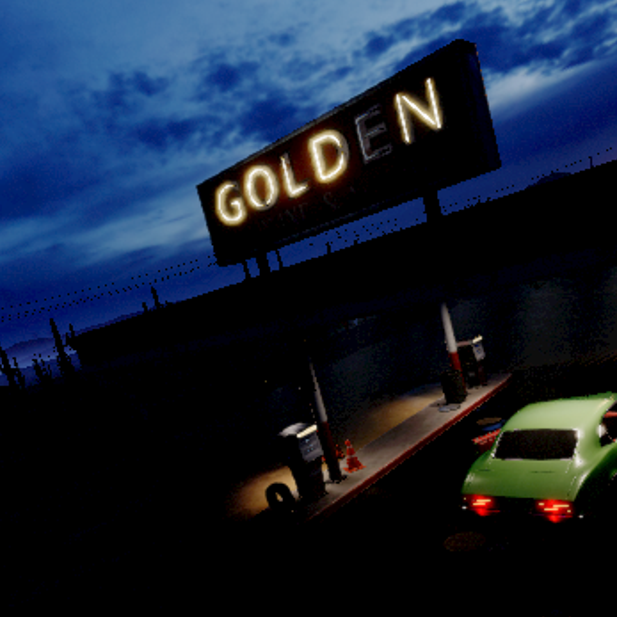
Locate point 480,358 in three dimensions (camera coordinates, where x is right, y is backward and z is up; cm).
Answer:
(528, -1761, -154)

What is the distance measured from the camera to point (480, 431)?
14.1 m

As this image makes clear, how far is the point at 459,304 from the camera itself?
133ft

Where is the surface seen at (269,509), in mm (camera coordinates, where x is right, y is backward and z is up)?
(-828, -11736, -4278)

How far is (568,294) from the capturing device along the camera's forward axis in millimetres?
32024

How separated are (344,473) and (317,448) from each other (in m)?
1.50

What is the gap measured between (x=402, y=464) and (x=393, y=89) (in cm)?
828

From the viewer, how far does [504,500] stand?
8.10m

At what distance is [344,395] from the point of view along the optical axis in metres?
21.6

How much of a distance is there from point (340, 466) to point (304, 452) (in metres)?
2.26

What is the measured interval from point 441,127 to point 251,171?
352 cm

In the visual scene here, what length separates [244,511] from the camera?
1249 cm

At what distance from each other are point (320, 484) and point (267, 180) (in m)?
6.24

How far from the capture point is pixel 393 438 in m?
14.6

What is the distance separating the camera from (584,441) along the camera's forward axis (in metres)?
8.41

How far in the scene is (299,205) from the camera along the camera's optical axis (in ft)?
31.0

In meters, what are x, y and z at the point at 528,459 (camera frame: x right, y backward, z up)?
(3.36, -8.62, -2.31)
